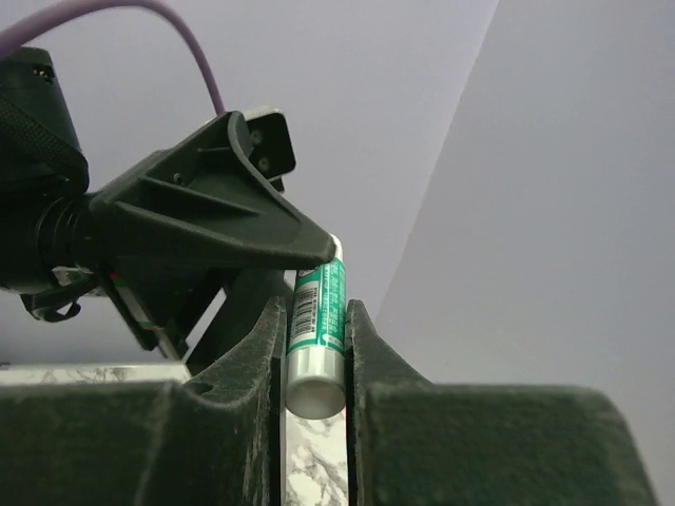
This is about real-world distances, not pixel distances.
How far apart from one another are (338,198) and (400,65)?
0.813 feet

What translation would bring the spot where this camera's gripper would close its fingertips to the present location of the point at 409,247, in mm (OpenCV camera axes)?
(151, -38, 721)

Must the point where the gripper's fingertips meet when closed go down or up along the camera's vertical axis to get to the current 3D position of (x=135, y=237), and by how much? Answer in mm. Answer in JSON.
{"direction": "up", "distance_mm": 26}

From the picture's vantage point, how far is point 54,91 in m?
0.203

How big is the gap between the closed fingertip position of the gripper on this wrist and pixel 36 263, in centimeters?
15.5

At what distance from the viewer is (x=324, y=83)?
0.650 meters

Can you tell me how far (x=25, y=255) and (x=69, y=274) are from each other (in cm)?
2.7

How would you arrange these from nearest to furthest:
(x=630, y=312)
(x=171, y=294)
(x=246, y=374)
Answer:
(x=246, y=374)
(x=171, y=294)
(x=630, y=312)

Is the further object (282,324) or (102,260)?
(102,260)

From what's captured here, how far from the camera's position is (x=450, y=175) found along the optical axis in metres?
0.782

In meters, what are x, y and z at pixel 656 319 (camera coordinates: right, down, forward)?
(0.373, 0.076, 0.483)

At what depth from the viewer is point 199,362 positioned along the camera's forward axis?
17.8 cm

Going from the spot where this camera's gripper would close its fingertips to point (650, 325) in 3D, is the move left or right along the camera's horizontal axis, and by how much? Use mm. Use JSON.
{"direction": "right", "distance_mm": 375}

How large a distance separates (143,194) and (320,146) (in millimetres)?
565

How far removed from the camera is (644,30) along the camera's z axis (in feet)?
1.689

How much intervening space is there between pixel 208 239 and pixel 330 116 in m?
0.587

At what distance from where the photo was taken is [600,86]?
0.556 metres

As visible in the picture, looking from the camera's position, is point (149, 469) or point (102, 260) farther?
point (102, 260)

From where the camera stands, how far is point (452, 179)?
77.6 cm

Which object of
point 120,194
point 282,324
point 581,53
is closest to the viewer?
point 282,324

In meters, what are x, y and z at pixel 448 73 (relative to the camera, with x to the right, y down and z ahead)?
(0.193, -0.327, 0.736)

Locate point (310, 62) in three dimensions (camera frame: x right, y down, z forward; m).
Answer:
(-0.046, -0.295, 0.627)

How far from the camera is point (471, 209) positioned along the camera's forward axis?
0.734 meters

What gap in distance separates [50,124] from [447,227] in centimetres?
67.5

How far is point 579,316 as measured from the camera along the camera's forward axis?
559 mm

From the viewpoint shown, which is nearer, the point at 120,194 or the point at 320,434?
the point at 120,194

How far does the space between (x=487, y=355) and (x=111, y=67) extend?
69.1 cm
